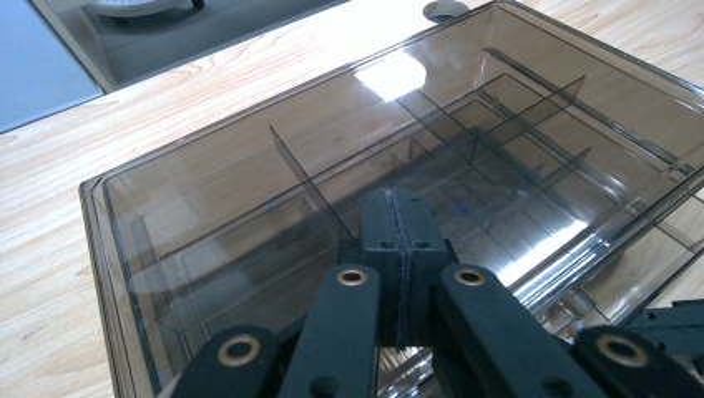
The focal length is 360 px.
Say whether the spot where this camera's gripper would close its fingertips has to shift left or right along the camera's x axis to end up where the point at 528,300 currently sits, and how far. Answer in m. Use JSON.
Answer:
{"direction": "right", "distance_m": 0.032}

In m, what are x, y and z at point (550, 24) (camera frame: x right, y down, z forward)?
(0.101, -0.088, 0.180)

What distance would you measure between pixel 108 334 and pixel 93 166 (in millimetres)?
234

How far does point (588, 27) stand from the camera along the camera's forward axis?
0.349 metres

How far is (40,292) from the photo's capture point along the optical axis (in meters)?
0.226

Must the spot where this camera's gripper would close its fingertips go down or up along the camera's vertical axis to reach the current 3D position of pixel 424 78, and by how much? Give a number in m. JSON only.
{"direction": "up", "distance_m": 0.075}

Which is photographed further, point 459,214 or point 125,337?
point 459,214

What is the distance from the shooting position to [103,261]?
12.0 centimetres

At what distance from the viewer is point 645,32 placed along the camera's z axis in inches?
13.35

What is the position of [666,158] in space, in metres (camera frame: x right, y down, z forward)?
(0.142, -0.018, 0.160)

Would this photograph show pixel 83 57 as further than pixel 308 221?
Yes

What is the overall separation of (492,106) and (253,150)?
0.166m

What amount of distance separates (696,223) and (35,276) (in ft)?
1.387

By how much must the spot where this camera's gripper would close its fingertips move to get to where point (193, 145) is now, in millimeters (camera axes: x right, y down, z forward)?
(-77, -29, 39)

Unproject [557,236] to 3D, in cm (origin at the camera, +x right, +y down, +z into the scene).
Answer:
(12.5, 2.3, 21.6)

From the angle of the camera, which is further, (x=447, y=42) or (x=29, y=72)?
(x=29, y=72)

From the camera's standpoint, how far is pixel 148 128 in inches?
12.06

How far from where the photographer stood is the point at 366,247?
0.081 meters

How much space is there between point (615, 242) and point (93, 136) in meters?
0.365

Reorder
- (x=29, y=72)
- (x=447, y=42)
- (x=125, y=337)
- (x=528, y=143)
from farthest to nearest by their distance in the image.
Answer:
(x=29, y=72), (x=528, y=143), (x=447, y=42), (x=125, y=337)

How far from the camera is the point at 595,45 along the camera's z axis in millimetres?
166

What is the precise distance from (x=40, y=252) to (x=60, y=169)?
7.7 cm

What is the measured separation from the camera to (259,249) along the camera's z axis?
215mm

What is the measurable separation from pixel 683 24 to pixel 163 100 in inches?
19.45

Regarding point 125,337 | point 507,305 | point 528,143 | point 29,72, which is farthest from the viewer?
point 29,72

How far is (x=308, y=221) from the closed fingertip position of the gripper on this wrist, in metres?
0.119

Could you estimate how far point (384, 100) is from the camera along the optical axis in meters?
0.199
